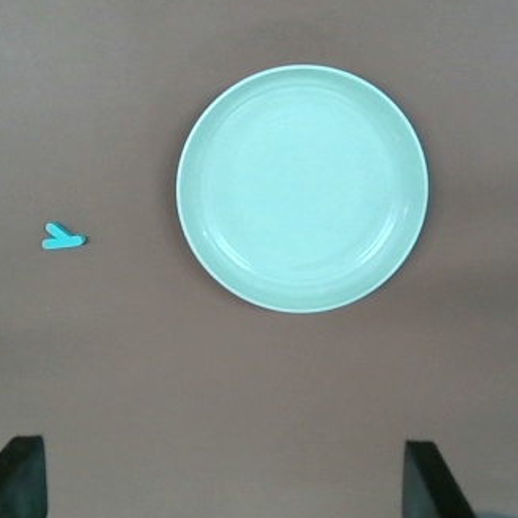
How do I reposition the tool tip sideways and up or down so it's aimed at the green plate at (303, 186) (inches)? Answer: right: 2 and up: 2
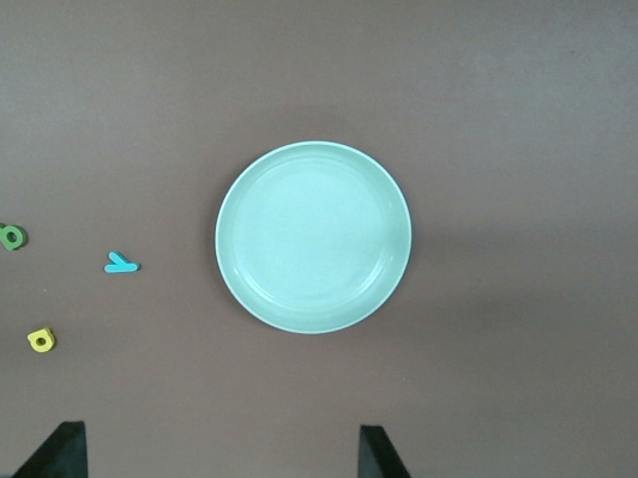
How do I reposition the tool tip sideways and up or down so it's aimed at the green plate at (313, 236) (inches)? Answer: right: 3 and up: 2
